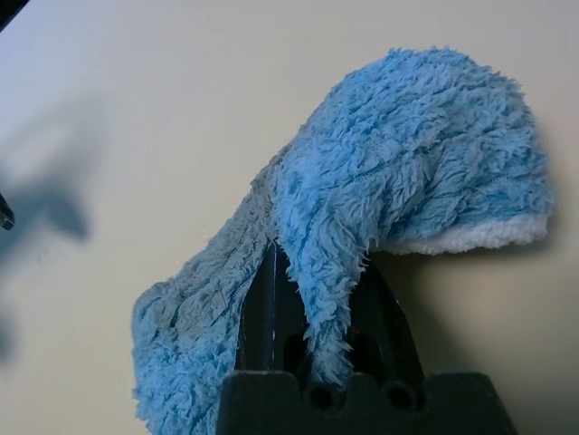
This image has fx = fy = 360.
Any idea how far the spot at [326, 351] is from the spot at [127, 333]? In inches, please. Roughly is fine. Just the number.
5
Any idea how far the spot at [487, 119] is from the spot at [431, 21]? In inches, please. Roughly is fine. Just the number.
4
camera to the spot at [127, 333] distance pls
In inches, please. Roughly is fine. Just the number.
7
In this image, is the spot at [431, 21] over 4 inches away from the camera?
yes
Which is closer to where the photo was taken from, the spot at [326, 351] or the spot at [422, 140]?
spot at [326, 351]
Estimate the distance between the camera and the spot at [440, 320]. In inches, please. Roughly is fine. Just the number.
5
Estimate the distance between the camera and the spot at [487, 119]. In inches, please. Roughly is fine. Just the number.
4
